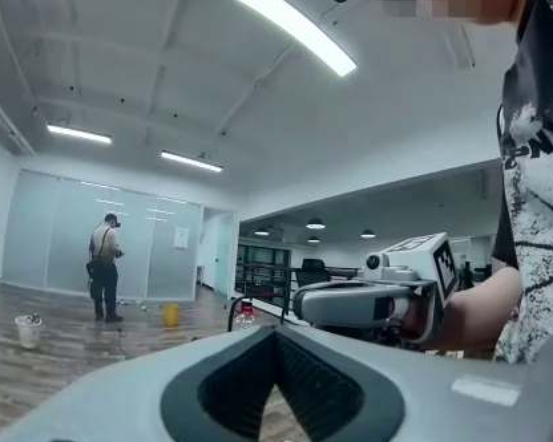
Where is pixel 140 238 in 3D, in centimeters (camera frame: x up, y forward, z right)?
(-37.9, 411.7, -317.9)

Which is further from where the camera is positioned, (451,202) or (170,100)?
(451,202)

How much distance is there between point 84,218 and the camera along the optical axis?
3.372m

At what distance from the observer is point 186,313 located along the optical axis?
3.475m

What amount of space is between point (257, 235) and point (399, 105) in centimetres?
473.8

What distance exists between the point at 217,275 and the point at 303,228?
117.98 inches

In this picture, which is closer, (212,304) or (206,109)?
(206,109)

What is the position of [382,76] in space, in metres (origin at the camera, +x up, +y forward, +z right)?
(2.179, 2.476, 1.586)

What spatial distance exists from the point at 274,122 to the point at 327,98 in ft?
3.937

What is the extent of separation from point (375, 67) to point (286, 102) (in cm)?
161.4

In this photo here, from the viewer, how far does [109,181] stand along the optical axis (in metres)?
3.775

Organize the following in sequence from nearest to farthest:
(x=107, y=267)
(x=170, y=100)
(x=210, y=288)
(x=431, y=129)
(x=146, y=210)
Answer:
(x=431, y=129)
(x=107, y=267)
(x=170, y=100)
(x=146, y=210)
(x=210, y=288)

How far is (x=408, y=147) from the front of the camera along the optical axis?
252.3cm

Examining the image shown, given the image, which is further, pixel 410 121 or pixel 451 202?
pixel 451 202

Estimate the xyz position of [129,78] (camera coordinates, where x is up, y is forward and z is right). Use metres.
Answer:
(2.525, 2.605, -2.513)

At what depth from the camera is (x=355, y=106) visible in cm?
316.8

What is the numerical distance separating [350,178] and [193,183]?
3.866m

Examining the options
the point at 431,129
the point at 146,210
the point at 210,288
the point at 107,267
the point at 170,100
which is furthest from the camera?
the point at 210,288

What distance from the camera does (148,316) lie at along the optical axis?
9.660 feet

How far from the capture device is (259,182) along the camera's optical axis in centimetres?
541.0

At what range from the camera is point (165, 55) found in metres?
2.324

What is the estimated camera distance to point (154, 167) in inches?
175.32

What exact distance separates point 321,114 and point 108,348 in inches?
191.22
